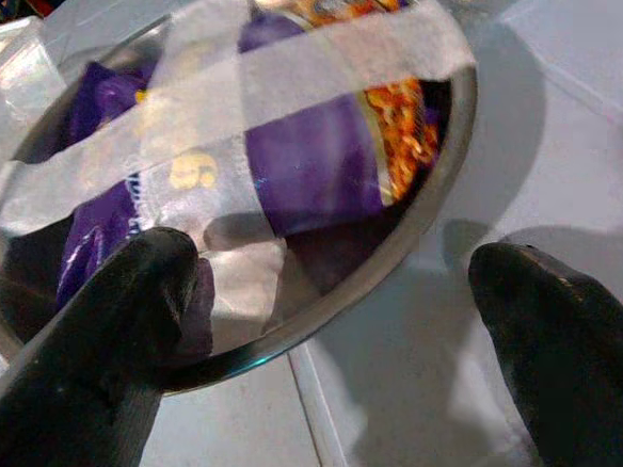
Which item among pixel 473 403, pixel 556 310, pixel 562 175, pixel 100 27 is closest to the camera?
pixel 556 310

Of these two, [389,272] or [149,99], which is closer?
[389,272]

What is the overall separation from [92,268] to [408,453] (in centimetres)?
9.2

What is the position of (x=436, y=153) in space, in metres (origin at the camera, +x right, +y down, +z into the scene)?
(0.029, -0.019, 0.103)

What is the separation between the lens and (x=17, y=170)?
14.9 cm

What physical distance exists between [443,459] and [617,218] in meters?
0.07

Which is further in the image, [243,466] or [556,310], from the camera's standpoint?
[243,466]

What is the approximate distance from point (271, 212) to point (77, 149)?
0.07 meters

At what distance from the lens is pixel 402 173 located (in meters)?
0.11

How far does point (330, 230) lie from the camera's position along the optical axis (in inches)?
4.36

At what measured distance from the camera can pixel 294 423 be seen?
10.8cm

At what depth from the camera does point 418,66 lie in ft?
0.36

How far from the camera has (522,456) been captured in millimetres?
87

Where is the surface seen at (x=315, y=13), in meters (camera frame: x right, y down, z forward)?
(0.001, -0.067, 0.132)

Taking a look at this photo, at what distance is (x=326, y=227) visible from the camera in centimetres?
11.1

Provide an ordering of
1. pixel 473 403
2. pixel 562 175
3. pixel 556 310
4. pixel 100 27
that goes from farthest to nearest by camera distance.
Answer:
pixel 100 27 > pixel 562 175 > pixel 473 403 > pixel 556 310

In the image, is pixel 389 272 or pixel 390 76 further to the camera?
pixel 390 76

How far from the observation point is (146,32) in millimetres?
190

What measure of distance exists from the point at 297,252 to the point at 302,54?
53 millimetres

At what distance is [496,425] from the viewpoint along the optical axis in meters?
0.09

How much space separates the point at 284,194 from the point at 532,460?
0.08 meters

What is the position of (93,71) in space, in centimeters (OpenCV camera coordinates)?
(-8.5, -6.3, 16.5)
